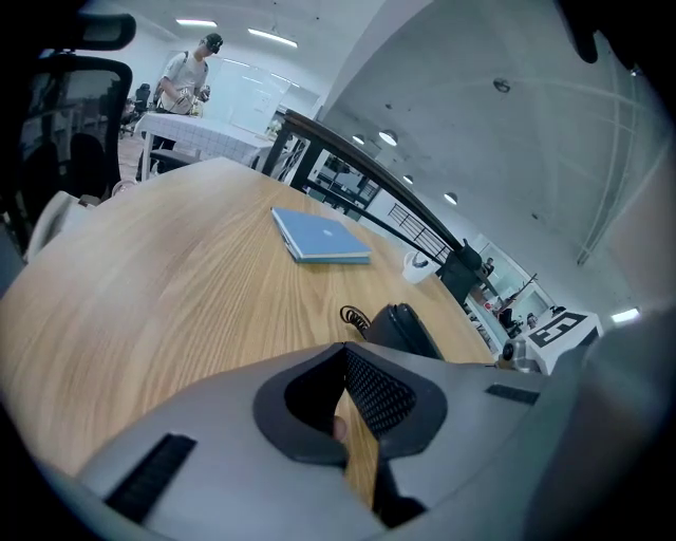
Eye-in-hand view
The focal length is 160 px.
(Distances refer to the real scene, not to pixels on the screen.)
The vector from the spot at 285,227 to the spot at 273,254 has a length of 61mm.
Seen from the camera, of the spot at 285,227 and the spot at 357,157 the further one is the spot at 357,157.
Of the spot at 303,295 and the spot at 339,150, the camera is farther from the spot at 339,150.
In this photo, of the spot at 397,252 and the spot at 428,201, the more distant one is the spot at 428,201.
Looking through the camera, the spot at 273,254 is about 231mm away.
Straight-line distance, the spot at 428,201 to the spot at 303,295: 7324mm.
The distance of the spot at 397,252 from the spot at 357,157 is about 457mm.
